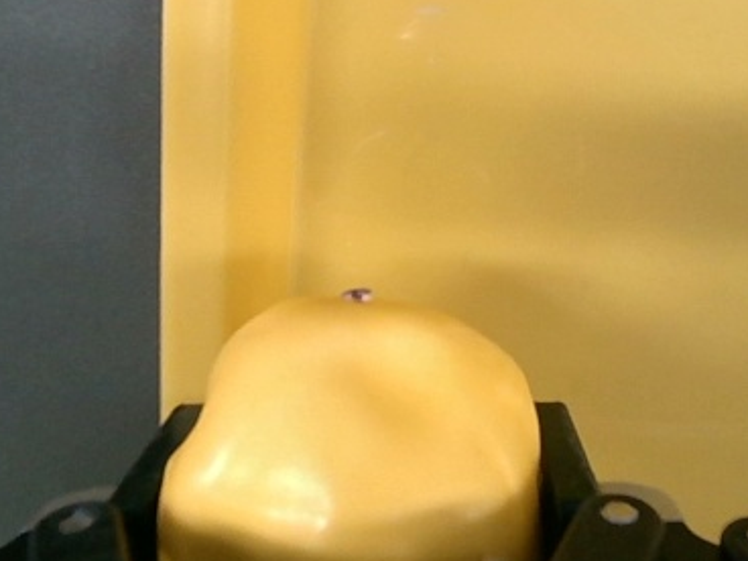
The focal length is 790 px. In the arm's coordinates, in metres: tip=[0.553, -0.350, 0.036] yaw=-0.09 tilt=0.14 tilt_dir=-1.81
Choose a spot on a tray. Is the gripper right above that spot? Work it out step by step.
Tray: pixel (657, 76)
Where the gripper would land: (385, 384)
Gap right in the image ≈ 0.064 m
Gap up in the image ≈ 0.078 m
Image right, in the arm's axes = (cos(yaw), sin(yaw)) = (cos(-0.09), sin(-0.09)) = (0.996, -0.090)
Image up, in the arm's axes = (-sin(yaw), cos(yaw)) = (0.090, 0.996)
Move = gap right × image right + gap up × image up = 0.064 × (0.996, -0.090) + 0.078 × (0.090, 0.996) = (0.071, 0.072) m
Goal = tip + move = (0.553, -0.350) + (0.071, 0.072) = (0.624, -0.278) m
Length of the move = √(0.071² + 0.072²) = 0.101 m
Lined up (within 0.02 m)? 0.101 ≥ 0.02, so no
